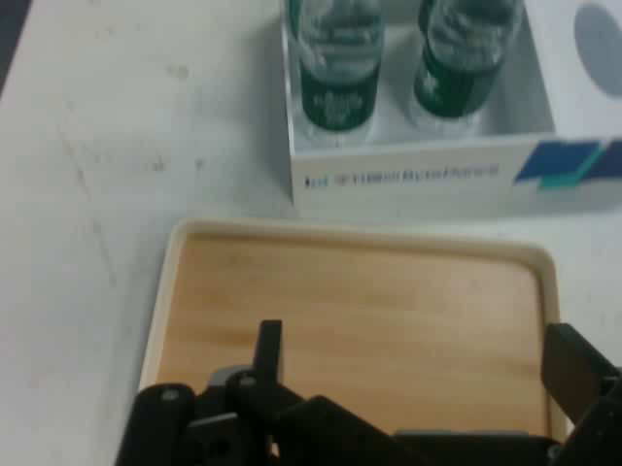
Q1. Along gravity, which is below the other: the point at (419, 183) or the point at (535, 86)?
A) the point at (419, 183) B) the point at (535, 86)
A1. A

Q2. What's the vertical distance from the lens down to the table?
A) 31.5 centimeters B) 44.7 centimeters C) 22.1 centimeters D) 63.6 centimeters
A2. B

